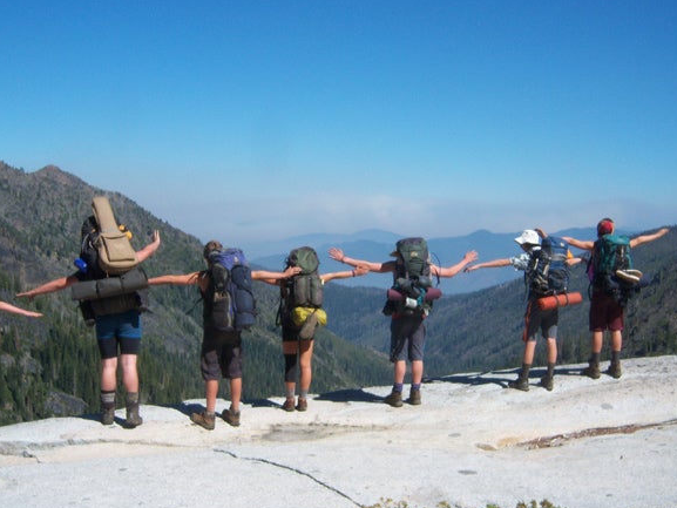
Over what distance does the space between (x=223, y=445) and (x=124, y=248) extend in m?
3.45

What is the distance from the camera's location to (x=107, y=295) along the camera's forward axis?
456 inches

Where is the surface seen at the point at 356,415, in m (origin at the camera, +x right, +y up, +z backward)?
(0.32, -2.95, -13.66)

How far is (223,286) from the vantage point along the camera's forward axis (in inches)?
475

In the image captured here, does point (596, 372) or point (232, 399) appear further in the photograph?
point (596, 372)

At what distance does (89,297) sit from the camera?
11.5m

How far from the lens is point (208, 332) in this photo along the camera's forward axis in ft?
40.4

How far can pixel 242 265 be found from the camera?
12229 millimetres

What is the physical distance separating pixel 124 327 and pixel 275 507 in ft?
15.2

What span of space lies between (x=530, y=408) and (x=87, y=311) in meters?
7.96

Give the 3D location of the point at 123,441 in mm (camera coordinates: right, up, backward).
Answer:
(-3404, -2976, -11861)

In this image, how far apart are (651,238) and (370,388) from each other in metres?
6.95

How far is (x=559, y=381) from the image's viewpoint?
597 inches

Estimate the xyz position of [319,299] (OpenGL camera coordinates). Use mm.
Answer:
(-338, -822, -13438)

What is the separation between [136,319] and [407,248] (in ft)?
16.6

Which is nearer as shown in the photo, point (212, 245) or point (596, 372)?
point (212, 245)

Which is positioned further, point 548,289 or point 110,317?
point 548,289

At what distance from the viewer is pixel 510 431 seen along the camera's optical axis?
41.6 feet

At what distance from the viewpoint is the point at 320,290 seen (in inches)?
536

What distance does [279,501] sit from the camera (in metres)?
8.79

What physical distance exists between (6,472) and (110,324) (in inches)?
108
